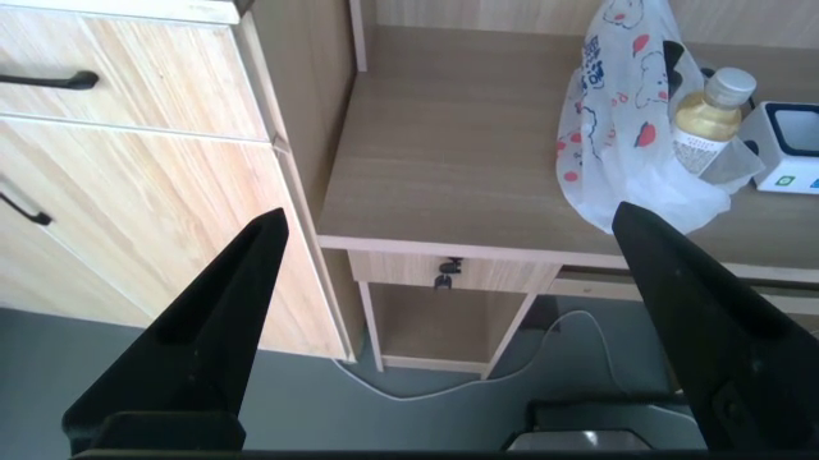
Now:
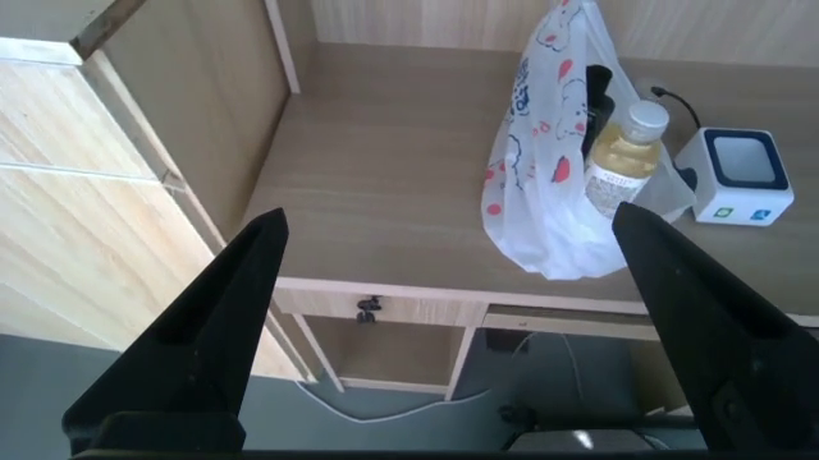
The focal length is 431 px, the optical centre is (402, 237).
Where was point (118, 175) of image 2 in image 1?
[231, 137]
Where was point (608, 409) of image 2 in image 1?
[640, 388]
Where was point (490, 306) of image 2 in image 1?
[562, 268]
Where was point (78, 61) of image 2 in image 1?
[235, 21]
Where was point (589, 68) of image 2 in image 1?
[664, 42]
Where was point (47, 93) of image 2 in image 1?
[191, 53]
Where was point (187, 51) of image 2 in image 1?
[296, 21]
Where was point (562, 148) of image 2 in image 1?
[645, 115]
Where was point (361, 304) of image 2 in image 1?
[442, 267]
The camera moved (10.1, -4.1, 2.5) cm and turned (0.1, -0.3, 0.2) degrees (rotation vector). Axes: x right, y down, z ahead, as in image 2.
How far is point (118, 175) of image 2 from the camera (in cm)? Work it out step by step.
Same point in image 1: (231, 137)
Lens distortion: small
Corrected for the turn = (231, 137) rotated by (-0.1, 0.3, -0.2) degrees = (233, 139)
Disparity in x = 233 - 118 = 115 px
Pixels from centre = 233 - 402 = -169 px
Depth = (focal length · move right - pixels from centre · move ahead) / disparity = (431 · 10.1 - (-169) · 2.5) / 115 = (4353.1 - (-422.5)) / 115 = 4775.6 / 115 = 41.5 cm
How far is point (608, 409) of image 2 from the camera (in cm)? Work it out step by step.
Same point in image 1: (640, 388)
Lens distortion: small
Corrected for the turn = (640, 388) rotated by (-0.1, 0.3, -0.2) degrees = (644, 388)
Disparity in x = 644 - 608 = 36 px
Pixels from centre = 644 - 402 = 242 px
Depth = (focal length · move right - pixels from centre · move ahead) / disparity = (431 · 10.1 - 242 · 2.5) / 36 = (4353.1 - 605) / 36 = 3748.1 / 36 = 104.1 cm
